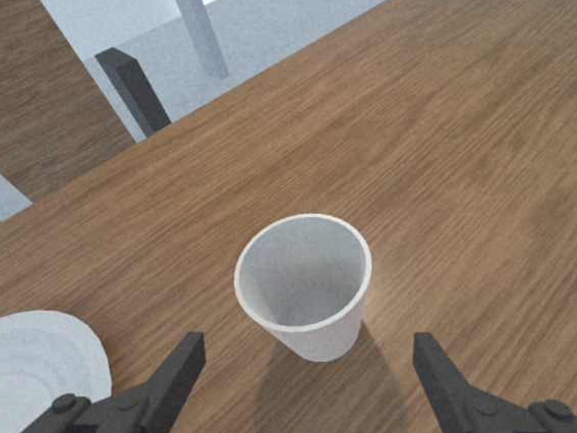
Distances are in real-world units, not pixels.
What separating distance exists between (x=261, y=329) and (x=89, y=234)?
26.2 centimetres

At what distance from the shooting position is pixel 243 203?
0.384 meters

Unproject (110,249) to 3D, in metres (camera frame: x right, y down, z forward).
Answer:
(-0.198, 0.036, 0.383)

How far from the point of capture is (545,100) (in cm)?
38.5

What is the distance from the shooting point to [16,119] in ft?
4.517

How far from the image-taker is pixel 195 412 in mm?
243

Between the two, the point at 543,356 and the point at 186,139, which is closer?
the point at 543,356

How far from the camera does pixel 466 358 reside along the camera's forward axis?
0.734ft

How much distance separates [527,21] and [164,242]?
62.3 centimetres

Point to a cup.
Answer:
(306, 283)

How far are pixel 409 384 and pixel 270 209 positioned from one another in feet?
0.704

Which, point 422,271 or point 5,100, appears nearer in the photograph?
point 422,271

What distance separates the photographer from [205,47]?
8.529 feet

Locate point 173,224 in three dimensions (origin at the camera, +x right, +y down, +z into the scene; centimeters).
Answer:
(-13.0, 0.9, 38.6)

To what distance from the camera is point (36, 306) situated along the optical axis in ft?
1.148

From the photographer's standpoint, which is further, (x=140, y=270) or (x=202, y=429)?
(x=140, y=270)

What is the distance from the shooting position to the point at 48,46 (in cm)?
133.5

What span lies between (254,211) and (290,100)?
0.229 m
